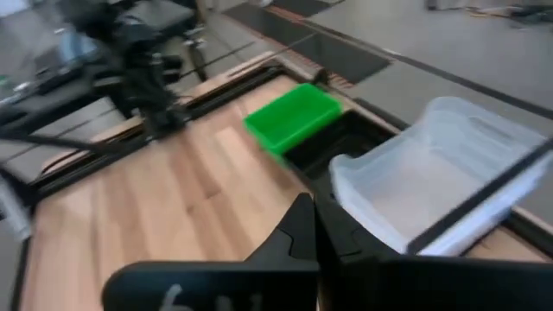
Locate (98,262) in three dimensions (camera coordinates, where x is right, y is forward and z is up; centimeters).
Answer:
(-34.4, 52.3, -20.0)

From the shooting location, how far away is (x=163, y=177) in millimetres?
643

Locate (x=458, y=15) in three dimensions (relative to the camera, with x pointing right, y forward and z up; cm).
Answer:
(162.9, 252.4, 128.7)

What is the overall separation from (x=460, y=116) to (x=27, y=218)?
0.90 meters

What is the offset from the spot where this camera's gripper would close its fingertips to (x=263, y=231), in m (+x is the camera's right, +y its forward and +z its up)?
(-0.039, 0.378, -0.112)

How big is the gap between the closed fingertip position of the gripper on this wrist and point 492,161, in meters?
0.35

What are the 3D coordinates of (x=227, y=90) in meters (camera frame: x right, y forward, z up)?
(-0.158, 0.838, 0.199)

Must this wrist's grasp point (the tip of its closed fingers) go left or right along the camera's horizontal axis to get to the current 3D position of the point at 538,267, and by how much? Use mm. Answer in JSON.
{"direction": "right", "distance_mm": 23}

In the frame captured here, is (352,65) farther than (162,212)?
Yes

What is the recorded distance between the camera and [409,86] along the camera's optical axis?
2002 mm

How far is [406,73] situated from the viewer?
211.5cm

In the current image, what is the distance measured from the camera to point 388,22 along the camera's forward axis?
2756 millimetres

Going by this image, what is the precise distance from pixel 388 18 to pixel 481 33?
2.925 feet

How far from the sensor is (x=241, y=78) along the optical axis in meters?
0.85

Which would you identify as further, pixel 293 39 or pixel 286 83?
pixel 293 39

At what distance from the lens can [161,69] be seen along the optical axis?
1.834 ft

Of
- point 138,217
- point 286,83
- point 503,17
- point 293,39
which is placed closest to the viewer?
point 138,217

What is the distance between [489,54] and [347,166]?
7.643 ft

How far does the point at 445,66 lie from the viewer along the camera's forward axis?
2.06m

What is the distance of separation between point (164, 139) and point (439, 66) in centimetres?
210.7

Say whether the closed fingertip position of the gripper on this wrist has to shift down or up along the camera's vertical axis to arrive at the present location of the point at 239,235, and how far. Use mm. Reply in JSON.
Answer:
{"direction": "down", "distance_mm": 121}

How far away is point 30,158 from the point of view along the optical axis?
815 millimetres

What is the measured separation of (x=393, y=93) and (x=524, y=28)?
3.977 ft

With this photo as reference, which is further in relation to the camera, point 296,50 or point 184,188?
point 296,50

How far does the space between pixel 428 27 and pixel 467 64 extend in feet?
2.33

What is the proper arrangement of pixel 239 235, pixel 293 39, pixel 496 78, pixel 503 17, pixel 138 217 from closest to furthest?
1. pixel 239 235
2. pixel 138 217
3. pixel 496 78
4. pixel 503 17
5. pixel 293 39

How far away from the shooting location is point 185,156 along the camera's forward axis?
677mm
